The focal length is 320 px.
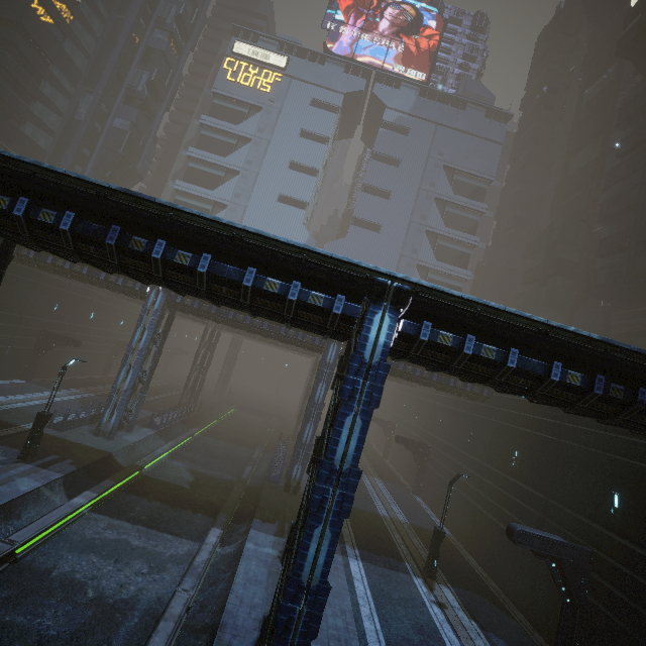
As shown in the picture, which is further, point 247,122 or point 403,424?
point 247,122

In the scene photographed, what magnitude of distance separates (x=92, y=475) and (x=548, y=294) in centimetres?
4730

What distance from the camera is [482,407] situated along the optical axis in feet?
83.1

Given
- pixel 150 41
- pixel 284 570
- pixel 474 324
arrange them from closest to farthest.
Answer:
1. pixel 474 324
2. pixel 284 570
3. pixel 150 41

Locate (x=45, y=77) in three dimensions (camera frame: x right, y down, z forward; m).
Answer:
(-33.48, -29.70, 39.03)

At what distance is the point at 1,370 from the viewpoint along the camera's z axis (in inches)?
1107

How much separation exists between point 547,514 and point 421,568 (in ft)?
24.2

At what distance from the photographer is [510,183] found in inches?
2280

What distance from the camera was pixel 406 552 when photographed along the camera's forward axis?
63.8 ft

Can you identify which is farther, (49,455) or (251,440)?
(251,440)

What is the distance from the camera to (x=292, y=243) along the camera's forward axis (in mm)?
8805

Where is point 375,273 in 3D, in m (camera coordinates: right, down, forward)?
(1.52, -1.43, 9.27)

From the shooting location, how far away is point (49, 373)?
110 feet

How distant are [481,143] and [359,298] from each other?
60.5m

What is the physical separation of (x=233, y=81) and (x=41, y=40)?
2529cm

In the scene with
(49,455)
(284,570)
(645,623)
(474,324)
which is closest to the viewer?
(474,324)

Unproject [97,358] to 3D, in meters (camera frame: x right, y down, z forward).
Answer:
(-28.37, 4.51, 40.62)

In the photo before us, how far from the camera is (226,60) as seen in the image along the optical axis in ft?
177

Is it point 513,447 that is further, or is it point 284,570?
point 513,447

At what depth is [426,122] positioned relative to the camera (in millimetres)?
55062

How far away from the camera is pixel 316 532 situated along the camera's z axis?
336 inches

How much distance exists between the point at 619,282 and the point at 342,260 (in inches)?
1358

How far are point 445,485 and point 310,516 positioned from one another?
23121mm
